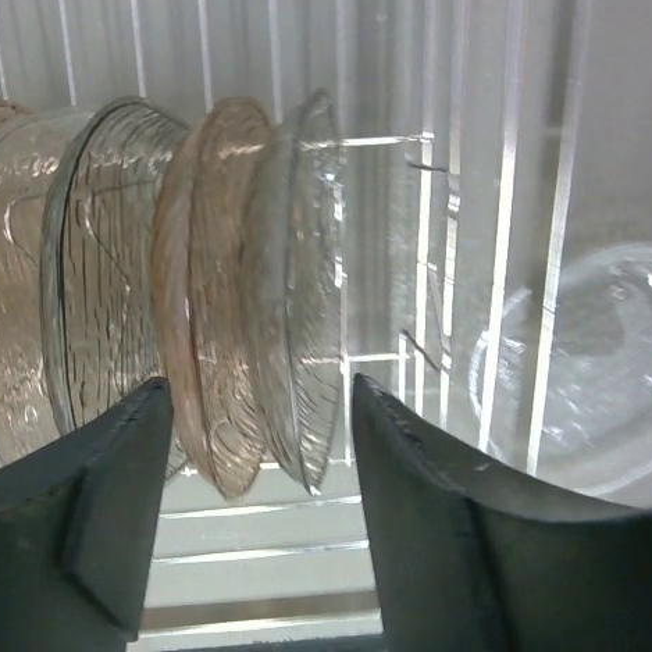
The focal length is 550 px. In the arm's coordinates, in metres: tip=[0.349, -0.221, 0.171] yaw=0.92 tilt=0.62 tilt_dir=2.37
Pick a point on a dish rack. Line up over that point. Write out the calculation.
Dish rack: at (460, 88)
Where the gripper would land: (255, 370)
Error right in the picture ≈ 0.112 m
Error up in the picture ≈ 0.099 m
Picture right, in the arm's axes = (cos(yaw), sin(yaw)) = (cos(0.92), sin(0.92)) = (0.606, 0.796)
Picture up, in the arm's axes = (-sin(yaw), cos(yaw)) = (-0.796, 0.606)
Move = error right × picture right + error up × picture up = 0.112 × (0.606, 0.796) + 0.099 × (-0.796, 0.606) = (-0.011, 0.149) m
Goal = tip + move = (0.349, -0.221) + (-0.011, 0.149) = (0.338, -0.072) m
Distance to move = √((-0.011)² + 0.149²) = 0.149 m
Lined up already (within 0.02 m)? 0.149 ≥ 0.02, so no
